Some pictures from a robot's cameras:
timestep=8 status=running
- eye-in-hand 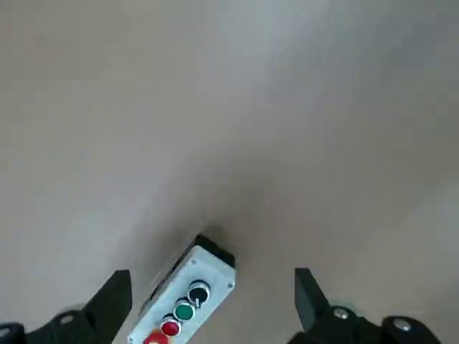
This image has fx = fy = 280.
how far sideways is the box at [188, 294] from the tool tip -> 4.6 cm left
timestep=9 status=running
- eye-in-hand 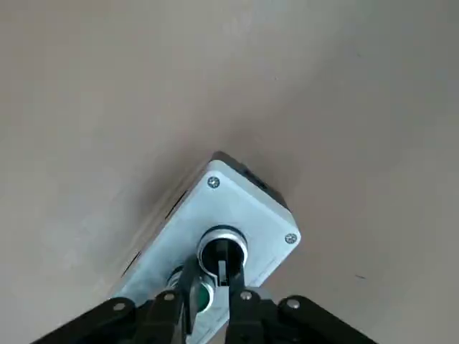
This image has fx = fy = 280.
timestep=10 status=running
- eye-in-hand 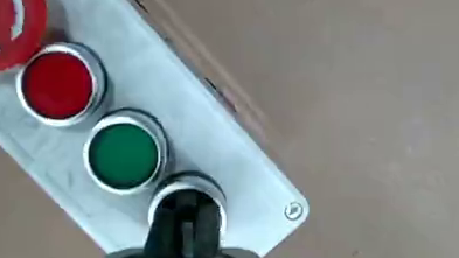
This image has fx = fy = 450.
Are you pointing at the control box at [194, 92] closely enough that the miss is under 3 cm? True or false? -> false
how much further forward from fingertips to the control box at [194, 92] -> 1.4 cm
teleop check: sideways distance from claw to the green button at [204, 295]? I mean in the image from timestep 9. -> 0.7 cm left
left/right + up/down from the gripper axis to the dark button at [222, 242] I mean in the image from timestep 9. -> 0.4 cm right / 1.5 cm up
